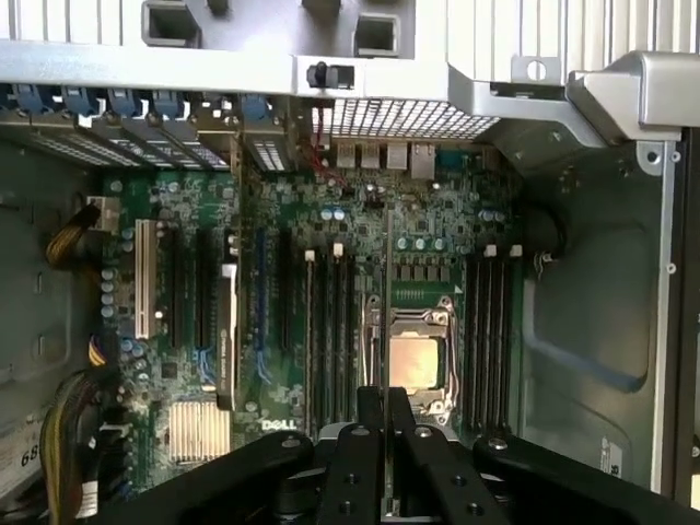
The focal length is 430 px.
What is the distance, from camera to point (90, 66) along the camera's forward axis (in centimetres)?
16.9

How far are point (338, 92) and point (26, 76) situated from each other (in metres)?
0.123

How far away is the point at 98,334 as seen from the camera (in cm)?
29.2

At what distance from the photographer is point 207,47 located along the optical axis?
332 millimetres

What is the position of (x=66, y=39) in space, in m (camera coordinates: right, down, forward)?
(-0.217, -0.175, 0.327)

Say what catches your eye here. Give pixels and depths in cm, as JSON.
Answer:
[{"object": "silver processor", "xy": [415, 360], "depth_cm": 32.9}]

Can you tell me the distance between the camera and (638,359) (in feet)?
0.694

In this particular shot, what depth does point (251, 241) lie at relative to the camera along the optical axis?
0.280m

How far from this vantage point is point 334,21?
0.337 metres

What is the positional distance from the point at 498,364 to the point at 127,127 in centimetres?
30.2

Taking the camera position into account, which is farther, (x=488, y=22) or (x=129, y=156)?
(x=488, y=22)

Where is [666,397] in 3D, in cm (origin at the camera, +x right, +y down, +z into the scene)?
(14.5, 5.9, 19.4)

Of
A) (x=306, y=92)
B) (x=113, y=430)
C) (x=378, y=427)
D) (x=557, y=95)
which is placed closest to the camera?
(x=378, y=427)

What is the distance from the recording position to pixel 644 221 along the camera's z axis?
205 mm

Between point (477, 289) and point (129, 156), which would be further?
point (477, 289)

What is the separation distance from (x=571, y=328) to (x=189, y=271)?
0.271 metres

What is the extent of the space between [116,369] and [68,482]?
0.067 metres

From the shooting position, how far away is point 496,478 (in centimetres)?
9.7
